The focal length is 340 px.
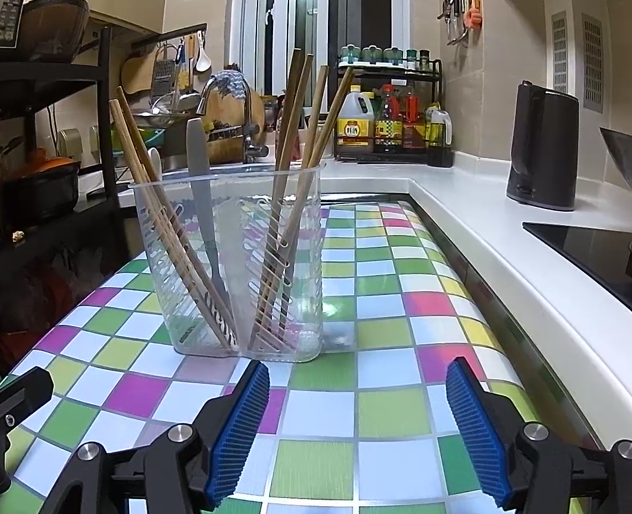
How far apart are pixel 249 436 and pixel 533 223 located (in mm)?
488

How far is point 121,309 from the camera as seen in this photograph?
358 millimetres

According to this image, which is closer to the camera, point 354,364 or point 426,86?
point 354,364

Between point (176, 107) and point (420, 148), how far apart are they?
0.997 meters

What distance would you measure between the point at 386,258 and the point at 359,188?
399mm

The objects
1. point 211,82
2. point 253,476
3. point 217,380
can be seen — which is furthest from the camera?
point 211,82

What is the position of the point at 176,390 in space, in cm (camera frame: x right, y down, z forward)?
(-11.5, 10.4, 24.2)

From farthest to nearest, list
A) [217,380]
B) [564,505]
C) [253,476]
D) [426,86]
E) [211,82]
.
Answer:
1. [426,86]
2. [211,82]
3. [217,380]
4. [253,476]
5. [564,505]

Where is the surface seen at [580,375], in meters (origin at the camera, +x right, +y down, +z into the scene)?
(0.177, 0.078, 0.168)

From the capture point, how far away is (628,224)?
48.4 centimetres

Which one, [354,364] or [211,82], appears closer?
[354,364]

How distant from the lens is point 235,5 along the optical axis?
3.933 feet

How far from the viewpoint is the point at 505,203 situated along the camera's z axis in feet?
1.888

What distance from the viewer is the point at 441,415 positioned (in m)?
0.201

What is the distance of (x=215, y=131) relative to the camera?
3.745 feet

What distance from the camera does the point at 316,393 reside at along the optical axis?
237 mm

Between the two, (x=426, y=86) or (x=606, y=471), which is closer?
(x=606, y=471)

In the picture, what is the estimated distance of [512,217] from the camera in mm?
484

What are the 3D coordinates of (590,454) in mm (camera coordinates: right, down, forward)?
(67, 49, 53)

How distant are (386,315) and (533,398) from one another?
0.532 ft

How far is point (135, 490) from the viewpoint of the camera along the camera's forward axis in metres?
0.060

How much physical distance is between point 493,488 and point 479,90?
3.350ft

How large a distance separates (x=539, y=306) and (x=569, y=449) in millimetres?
217
